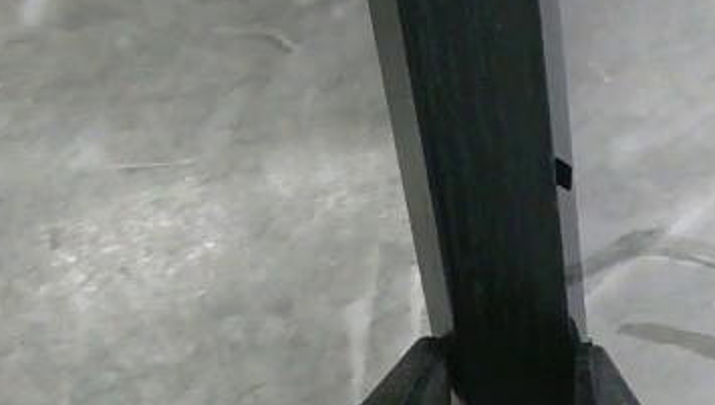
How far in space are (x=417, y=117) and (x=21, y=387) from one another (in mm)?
126

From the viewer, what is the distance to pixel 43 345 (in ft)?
0.668

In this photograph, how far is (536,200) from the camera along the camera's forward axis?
13.1 centimetres

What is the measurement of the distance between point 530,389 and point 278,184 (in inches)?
2.95

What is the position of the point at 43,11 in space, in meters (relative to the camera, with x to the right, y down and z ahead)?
(-0.055, -0.034, 0.174)

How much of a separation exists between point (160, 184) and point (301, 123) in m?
0.031

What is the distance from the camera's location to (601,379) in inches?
4.51

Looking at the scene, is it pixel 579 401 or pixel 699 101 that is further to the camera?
pixel 699 101

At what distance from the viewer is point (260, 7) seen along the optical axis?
0.575ft

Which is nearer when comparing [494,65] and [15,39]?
[494,65]

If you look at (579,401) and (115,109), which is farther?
(115,109)

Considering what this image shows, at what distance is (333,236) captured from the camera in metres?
0.197

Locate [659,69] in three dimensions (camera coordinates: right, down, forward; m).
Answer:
(0.066, -0.030, 0.184)

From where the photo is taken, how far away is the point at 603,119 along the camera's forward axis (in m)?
0.189

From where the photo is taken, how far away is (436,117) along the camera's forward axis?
0.127 meters

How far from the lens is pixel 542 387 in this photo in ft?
0.461
